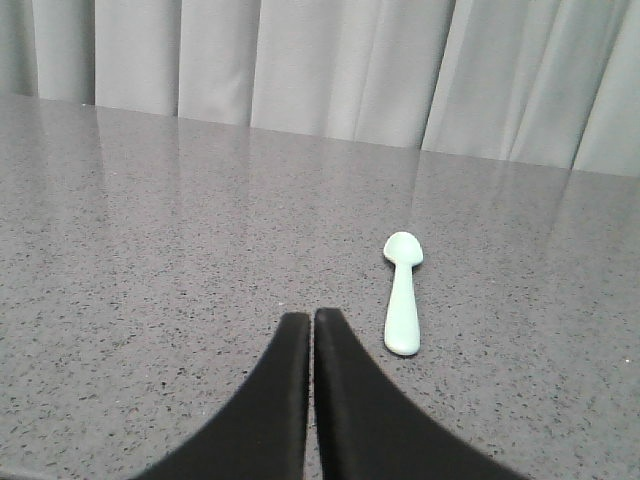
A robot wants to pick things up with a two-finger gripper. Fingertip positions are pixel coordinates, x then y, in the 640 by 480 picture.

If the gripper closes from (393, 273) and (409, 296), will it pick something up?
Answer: No

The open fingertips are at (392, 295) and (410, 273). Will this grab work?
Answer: No

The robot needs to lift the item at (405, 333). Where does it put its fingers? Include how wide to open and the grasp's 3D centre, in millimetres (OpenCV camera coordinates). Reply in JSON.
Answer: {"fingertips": [[377, 284], [426, 294]], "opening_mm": 36, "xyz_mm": [71, 52, 371]}

